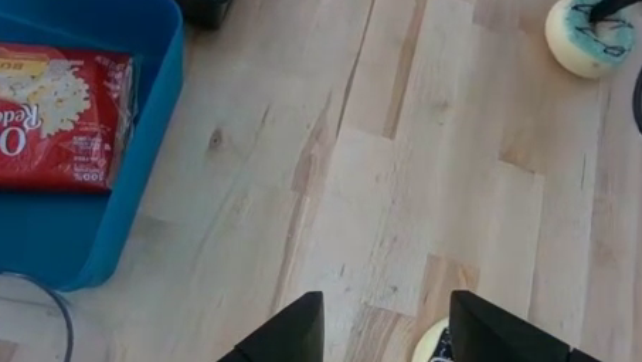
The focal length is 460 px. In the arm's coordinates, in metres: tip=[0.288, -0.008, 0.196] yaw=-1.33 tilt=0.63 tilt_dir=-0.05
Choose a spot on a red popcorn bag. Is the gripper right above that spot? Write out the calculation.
Red popcorn bag: pixel (12, 111)
Spot straight below the gripper: (301, 332)
Offset right in the picture ≈ -0.184 m
Offset up in the picture ≈ 0.130 m
Picture right, in the arm's axes = (cos(yaw), sin(yaw)) = (cos(-1.33), sin(-1.33)) = (0.238, -0.971)
Picture up, in the arm's axes = (-sin(yaw), cos(yaw)) = (0.971, 0.238)
Move = offset right × picture right + offset up × picture up = -0.184 × (0.238, -0.971) + 0.130 × (0.971, 0.238) = (0.082, 0.210) m
Goal = tip + move = (0.288, -0.008) + (0.082, 0.210) = (0.370, 0.202) m
Distance to move = √(0.082² + 0.210²) = 0.225 m
Lined up (within 0.02 m)? 0.225 ≥ 0.02, so no
